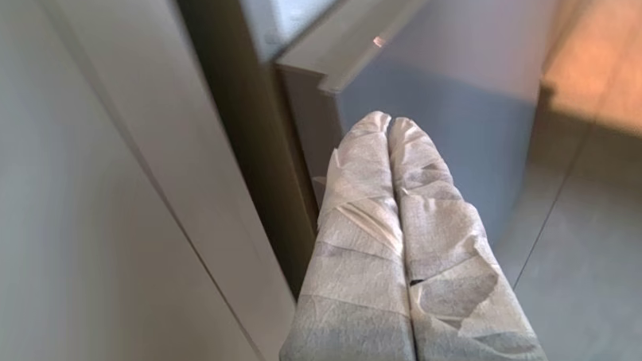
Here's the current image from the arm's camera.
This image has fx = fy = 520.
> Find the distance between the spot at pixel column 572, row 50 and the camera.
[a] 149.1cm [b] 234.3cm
a
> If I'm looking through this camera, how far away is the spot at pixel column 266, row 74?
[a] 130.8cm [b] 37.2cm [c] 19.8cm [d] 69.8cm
b
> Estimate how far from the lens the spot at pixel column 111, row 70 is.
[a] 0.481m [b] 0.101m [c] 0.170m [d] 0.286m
d
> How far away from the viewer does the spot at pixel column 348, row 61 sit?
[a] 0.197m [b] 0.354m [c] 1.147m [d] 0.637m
b
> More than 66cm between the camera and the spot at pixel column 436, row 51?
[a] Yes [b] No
b
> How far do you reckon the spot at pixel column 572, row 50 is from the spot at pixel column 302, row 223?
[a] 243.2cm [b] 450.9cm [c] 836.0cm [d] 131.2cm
d
